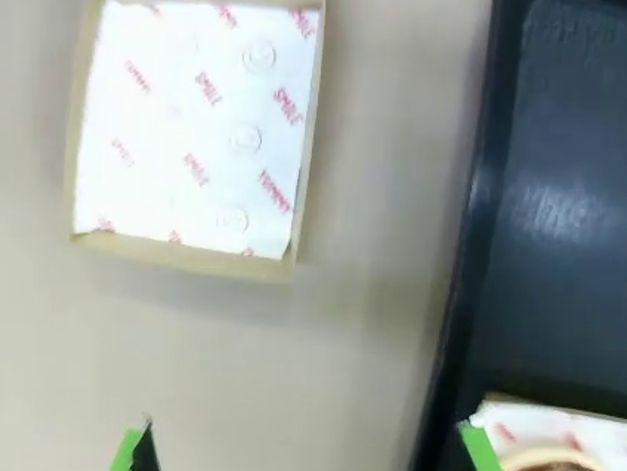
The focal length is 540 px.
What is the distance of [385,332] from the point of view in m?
0.282

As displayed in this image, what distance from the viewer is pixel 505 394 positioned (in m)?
0.266

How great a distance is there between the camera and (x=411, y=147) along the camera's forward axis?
0.262 m

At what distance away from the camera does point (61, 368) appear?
33.2cm

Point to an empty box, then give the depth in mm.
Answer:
[200,125], 279 mm

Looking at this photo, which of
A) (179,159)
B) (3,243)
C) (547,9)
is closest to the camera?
(547,9)

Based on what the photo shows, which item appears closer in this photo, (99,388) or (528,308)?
(528,308)

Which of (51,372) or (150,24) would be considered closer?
(150,24)

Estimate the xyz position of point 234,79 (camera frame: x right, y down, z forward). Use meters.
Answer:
(-0.040, -0.082, 0.270)

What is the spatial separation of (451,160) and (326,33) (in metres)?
0.089

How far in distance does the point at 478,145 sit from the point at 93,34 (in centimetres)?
20.5

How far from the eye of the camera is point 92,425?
0.336m

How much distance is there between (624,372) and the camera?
0.825 feet

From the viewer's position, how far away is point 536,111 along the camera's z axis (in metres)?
0.241

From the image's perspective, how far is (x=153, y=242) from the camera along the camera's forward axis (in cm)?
29.3

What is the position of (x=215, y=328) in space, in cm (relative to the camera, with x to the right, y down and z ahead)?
(-5.6, 5.3, 30.2)

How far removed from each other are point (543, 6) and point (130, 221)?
248mm

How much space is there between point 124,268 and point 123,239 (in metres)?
0.026
